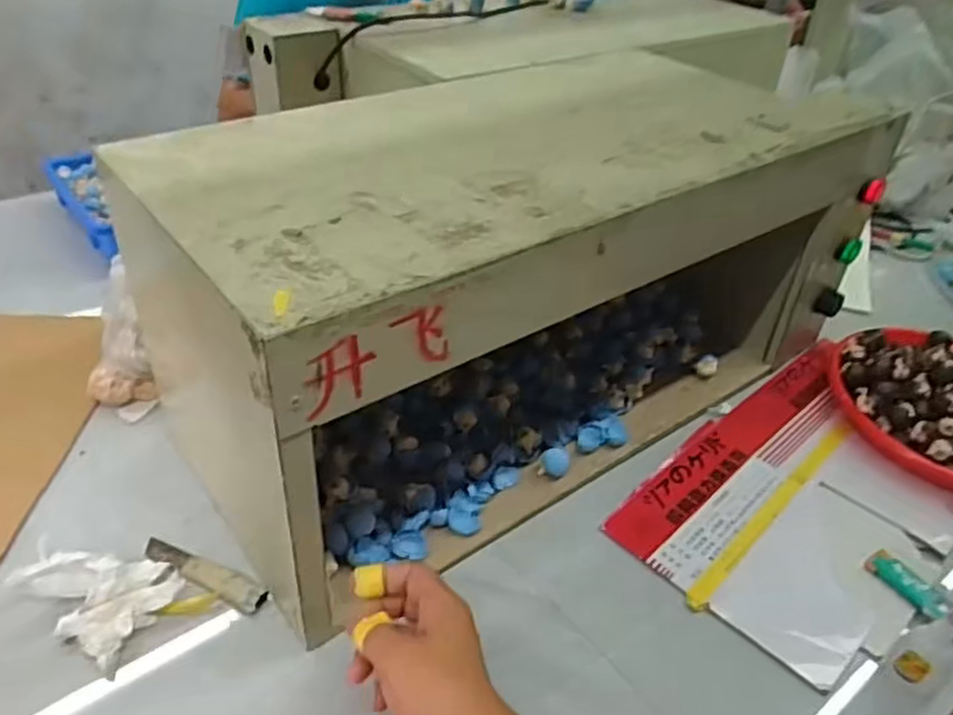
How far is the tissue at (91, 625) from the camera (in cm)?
54.9
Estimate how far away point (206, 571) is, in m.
0.58
